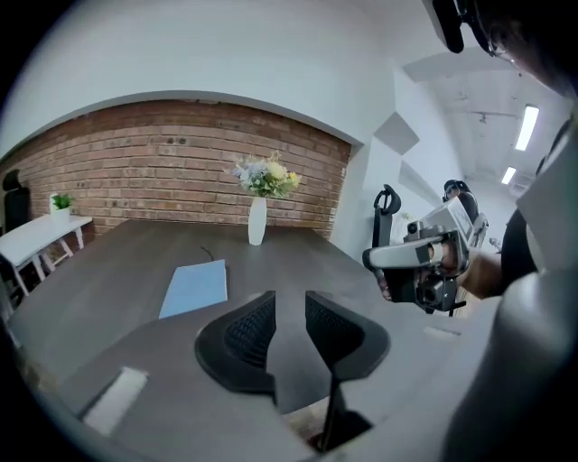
Q: Is point x=170, y=217 less than 100cm out from the lens?
A: yes
Q: the depth at point x=367, y=176? Use cm. No need to be exact.
A: 76cm
Q: Tell me the depth offset from point x=181, y=267 to point x=189, y=180. Use cm. No need to be exact.
A: 27cm
